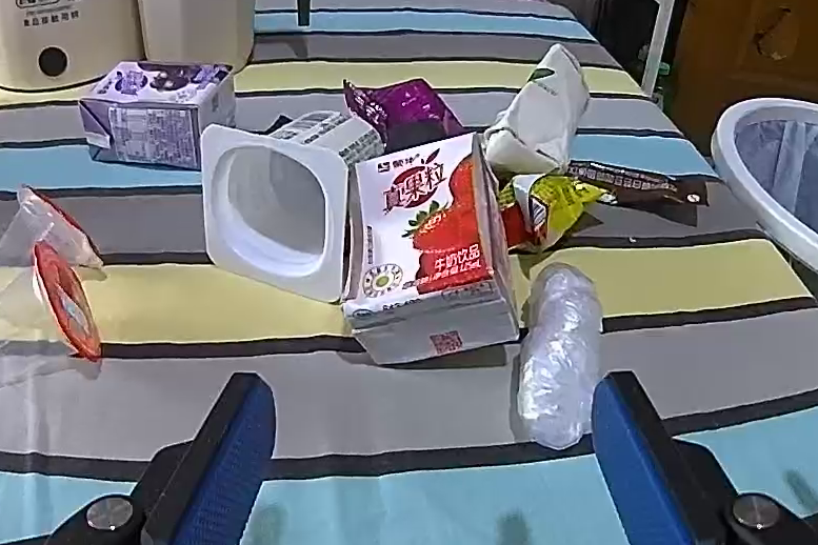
(1) Pulling the purple carton seen at (143, 112) to centre it in the picture: is the leading edge its left or right side?
A: left B: right
Solution: B
(2) If the robot grabbed at the view's centre and missed the purple carton seen at (143, 112), on which side of the purple carton seen at (143, 112) did that attempt land, left or right?
A: left B: right
Solution: B
